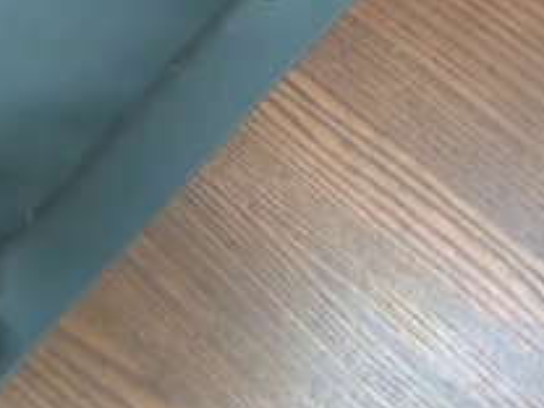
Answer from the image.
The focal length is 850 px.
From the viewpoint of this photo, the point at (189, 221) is 17 in away.
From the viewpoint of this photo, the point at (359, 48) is 17 in away.
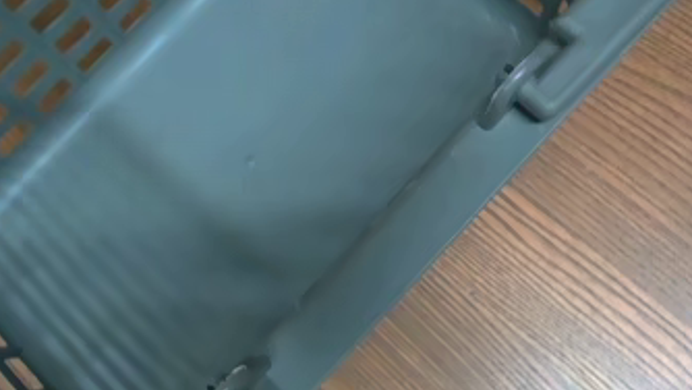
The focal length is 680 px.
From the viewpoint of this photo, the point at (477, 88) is 17 in away.
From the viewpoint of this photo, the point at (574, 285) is 16 in away.
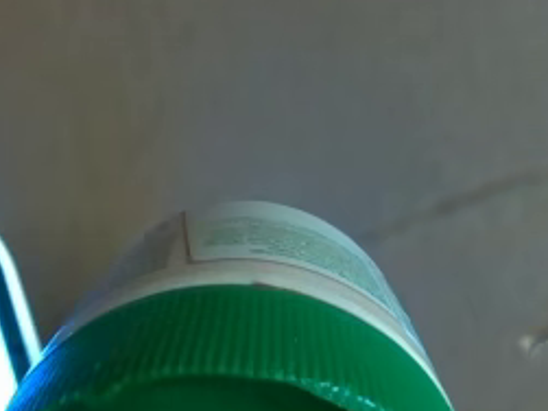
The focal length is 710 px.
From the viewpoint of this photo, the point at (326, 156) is 9 in away.
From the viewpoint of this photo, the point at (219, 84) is 9 in away.
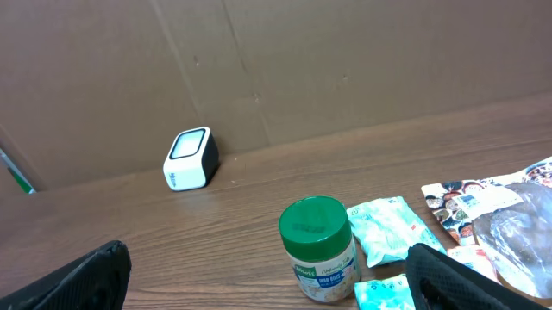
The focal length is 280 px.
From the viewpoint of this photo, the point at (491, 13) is 19 in away.
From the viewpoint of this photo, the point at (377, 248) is 11 in away.
